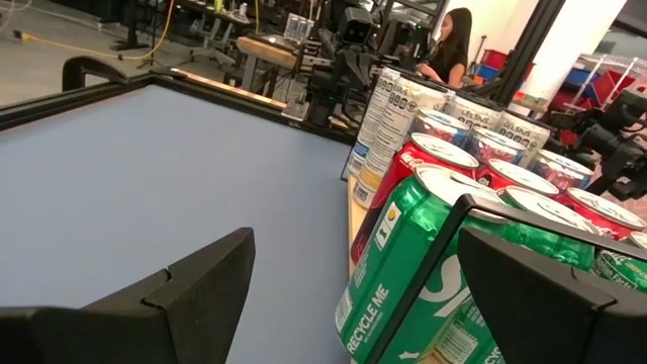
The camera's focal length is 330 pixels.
jaw alignment to the slim silver canned beverage near (376, 102) - right 5.0 centimetres, then up 1.2 centimetres
camera-to-slim silver canned beverage near (376, 102) distance - 40.5 centimetres
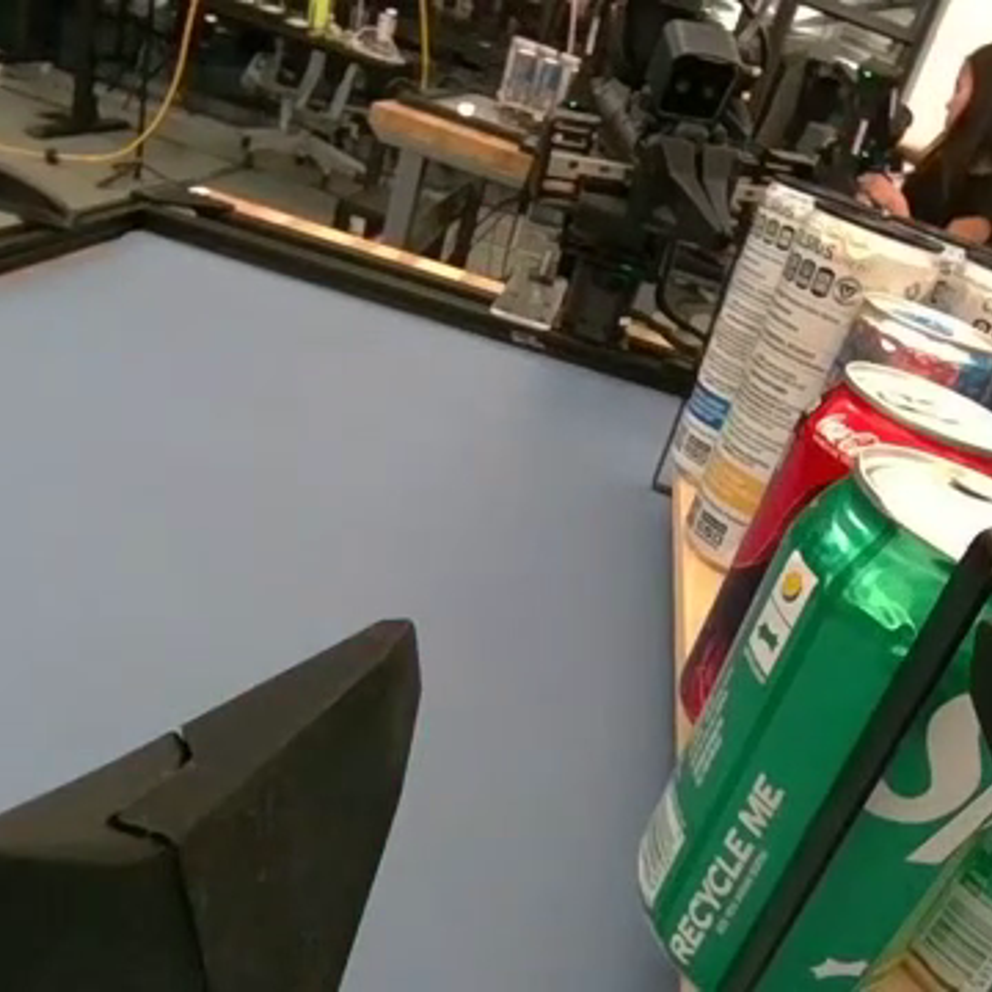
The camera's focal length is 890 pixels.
jaw alignment to the slim silver canned beverage near (786, 205) - right 6.0 centimetres, then up 4.5 centimetres
camera-to-slim silver canned beverage near (786, 205) distance - 37.0 centimetres
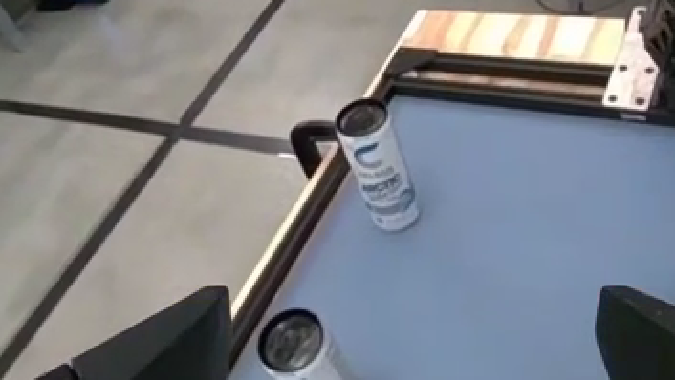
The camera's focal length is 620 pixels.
jaw alignment to the slim silver canned beverage near (299, 354) - left 5.6 centimetres, then down 21.1 centimetres
camera-to-slim silver canned beverage near (299, 354) distance - 46.9 centimetres
